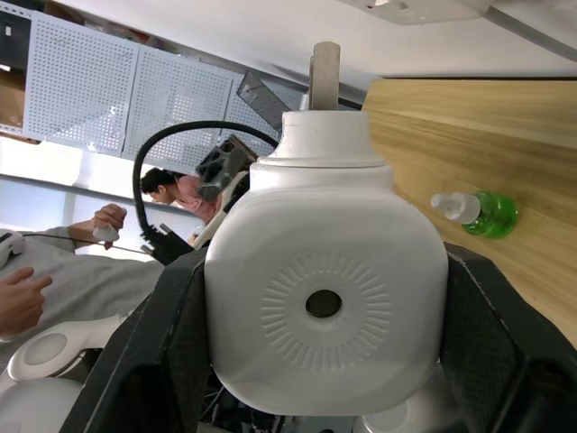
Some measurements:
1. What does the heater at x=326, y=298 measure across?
~0.055 meters
